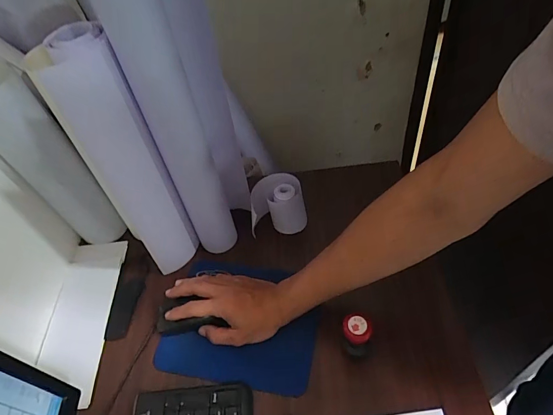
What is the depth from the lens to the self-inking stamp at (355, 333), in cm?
48.4
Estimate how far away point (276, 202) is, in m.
0.617
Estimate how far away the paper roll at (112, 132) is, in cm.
52.2
